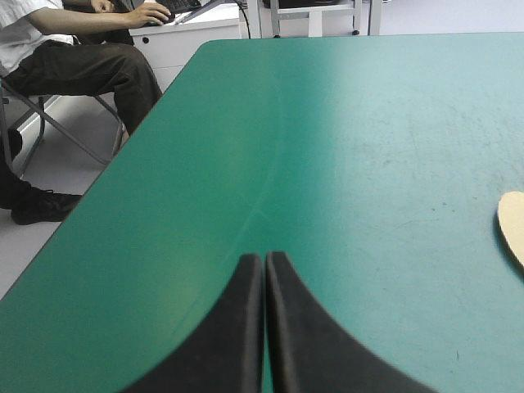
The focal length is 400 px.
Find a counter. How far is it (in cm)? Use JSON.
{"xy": [164, 123], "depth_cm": 53.2}
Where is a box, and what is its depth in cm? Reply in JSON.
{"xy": [512, 225], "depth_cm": 34.7}
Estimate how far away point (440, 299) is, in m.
0.299
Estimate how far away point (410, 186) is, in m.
0.397
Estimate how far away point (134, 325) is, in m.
0.303
